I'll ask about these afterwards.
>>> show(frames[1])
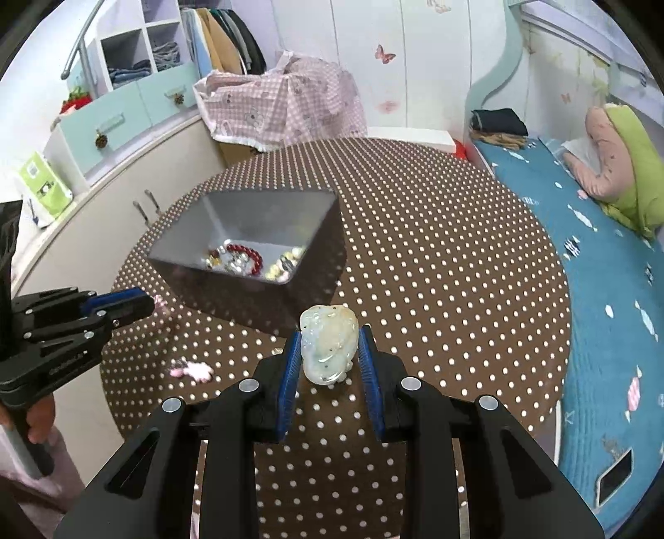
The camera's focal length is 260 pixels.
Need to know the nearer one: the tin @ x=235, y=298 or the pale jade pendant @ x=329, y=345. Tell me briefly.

Should be the pale jade pendant.

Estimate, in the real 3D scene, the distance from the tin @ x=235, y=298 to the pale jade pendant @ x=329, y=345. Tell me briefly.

About 3.2 inches apart.

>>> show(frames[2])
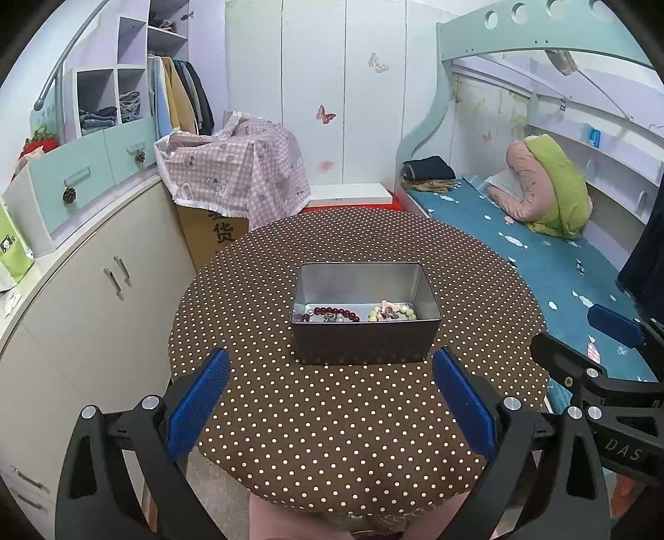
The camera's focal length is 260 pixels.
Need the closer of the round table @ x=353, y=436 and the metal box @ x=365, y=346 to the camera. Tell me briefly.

I'd say the round table.

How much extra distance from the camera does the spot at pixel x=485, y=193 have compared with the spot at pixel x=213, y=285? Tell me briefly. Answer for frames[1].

4.6 inches farther.

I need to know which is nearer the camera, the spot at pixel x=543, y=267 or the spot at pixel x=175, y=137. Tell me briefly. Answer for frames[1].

The spot at pixel x=543, y=267, by the look of it.

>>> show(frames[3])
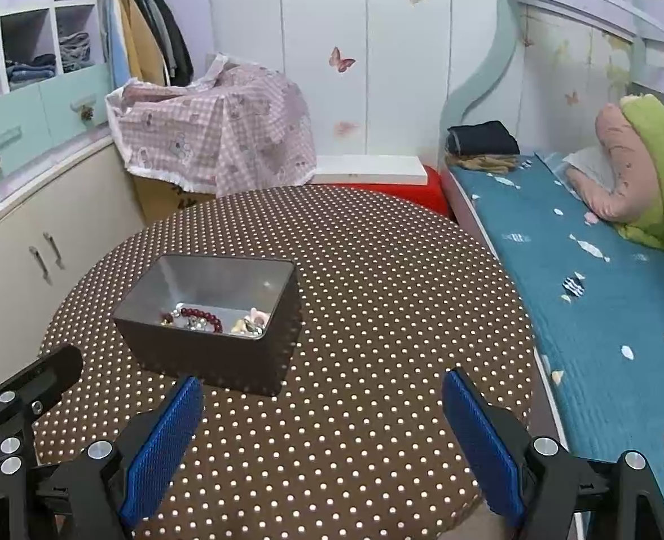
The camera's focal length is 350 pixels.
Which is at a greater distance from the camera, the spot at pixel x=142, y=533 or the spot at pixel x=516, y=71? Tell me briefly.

The spot at pixel x=516, y=71 is further away.

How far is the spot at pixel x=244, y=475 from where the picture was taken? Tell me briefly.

Close to 8.3 inches.

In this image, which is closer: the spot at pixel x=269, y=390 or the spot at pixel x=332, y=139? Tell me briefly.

Looks like the spot at pixel x=269, y=390.

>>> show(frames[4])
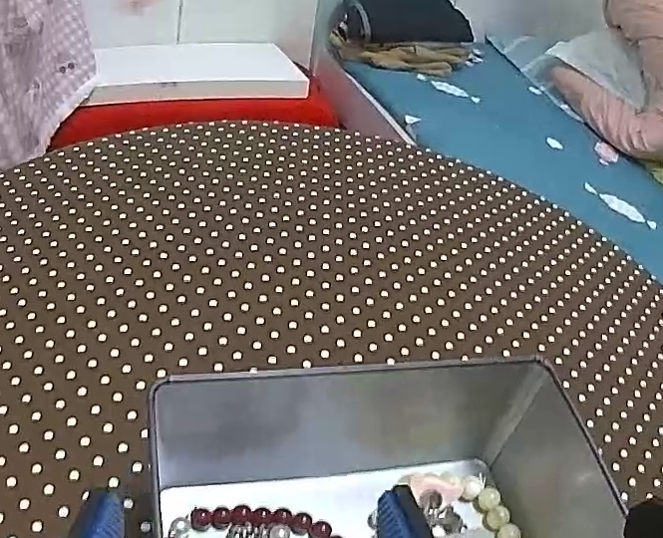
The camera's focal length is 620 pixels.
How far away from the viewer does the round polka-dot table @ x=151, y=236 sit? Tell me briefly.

Depth: 14.0 inches.

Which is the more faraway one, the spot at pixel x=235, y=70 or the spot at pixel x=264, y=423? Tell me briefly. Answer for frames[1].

My answer is the spot at pixel x=235, y=70.

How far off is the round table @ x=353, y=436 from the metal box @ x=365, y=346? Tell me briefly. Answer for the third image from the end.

That's roughly 3.5 inches.

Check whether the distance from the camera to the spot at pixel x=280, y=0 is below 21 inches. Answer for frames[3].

no

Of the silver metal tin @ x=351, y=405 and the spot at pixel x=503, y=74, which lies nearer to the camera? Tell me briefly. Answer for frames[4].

The silver metal tin @ x=351, y=405 is closest.

